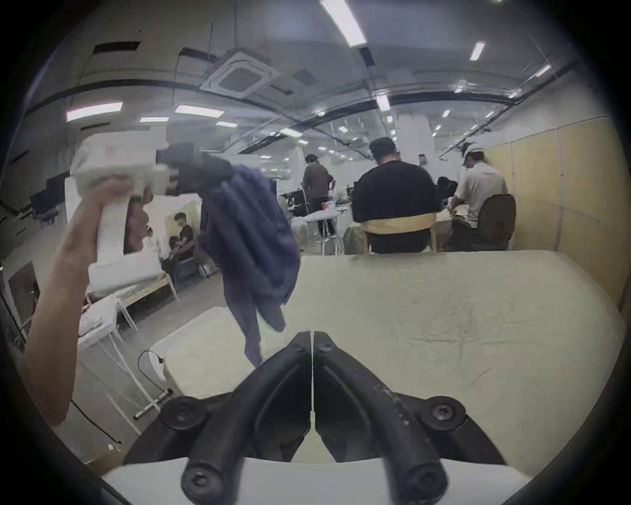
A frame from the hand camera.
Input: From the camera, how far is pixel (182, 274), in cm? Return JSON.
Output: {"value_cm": 290.6}
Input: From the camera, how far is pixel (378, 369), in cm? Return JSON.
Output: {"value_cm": 41.1}
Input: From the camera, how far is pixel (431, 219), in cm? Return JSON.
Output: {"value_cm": 106.2}
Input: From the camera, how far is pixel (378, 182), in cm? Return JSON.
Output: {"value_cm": 104.6}
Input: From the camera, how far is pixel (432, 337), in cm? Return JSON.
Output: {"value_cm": 44.8}
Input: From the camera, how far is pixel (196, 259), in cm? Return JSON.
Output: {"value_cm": 294.9}
